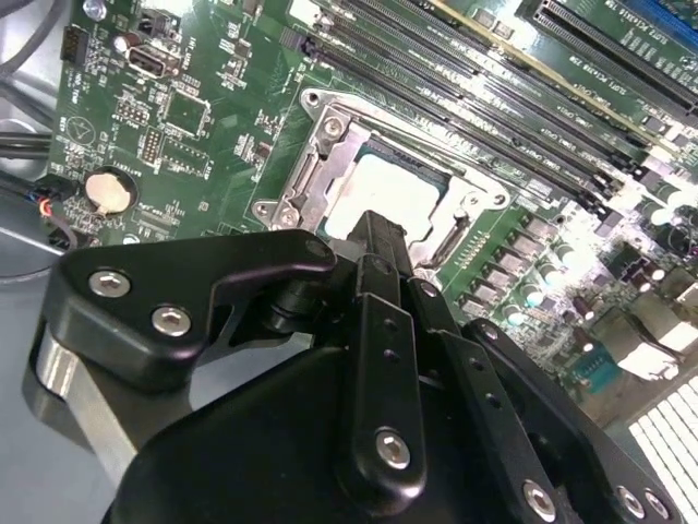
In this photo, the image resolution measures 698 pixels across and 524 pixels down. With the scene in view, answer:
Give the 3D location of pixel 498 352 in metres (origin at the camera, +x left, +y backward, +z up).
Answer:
(-0.039, -0.111, -0.024)

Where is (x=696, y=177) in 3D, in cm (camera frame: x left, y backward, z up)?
(-15.6, -19.1, 3.7)

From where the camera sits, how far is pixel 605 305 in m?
0.228

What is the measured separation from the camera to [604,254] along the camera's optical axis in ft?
0.696

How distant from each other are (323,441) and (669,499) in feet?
0.233

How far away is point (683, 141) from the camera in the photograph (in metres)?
0.182

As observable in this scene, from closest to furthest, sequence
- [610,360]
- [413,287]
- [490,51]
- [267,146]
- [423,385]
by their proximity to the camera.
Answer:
[423,385] → [413,287] → [490,51] → [267,146] → [610,360]

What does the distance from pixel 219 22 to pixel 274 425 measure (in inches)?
6.20

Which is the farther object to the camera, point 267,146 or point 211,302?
point 267,146

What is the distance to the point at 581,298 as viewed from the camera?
0.223 m

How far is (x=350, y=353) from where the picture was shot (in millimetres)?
85

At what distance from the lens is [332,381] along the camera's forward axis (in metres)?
0.080

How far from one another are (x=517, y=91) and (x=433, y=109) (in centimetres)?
3.4

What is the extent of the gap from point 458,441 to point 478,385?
12mm

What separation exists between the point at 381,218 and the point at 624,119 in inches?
4.42

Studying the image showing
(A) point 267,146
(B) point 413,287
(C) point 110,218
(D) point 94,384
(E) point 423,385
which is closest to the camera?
(D) point 94,384

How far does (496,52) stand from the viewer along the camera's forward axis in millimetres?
166

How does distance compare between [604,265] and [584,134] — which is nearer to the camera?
[584,134]

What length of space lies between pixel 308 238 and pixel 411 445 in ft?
0.204

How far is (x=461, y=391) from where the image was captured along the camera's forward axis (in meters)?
0.085

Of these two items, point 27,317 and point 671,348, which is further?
point 671,348

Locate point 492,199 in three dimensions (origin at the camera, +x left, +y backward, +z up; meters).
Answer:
(-0.066, -0.197, 0.028)

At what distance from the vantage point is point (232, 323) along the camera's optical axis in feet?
0.320
